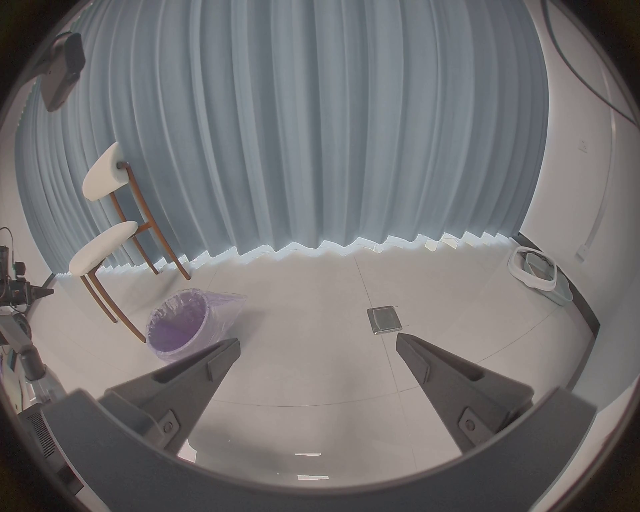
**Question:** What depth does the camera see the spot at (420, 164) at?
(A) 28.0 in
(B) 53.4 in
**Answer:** A

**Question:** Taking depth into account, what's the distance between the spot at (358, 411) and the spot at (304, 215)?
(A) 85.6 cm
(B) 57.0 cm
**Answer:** A

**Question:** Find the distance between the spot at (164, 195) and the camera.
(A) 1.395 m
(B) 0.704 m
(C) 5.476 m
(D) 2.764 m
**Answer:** B

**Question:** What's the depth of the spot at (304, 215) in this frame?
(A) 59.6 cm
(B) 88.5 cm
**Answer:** B

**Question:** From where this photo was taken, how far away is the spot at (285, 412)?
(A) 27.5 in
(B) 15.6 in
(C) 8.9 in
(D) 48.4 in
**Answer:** B

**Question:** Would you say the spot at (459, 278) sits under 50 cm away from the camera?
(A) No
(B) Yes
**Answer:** A

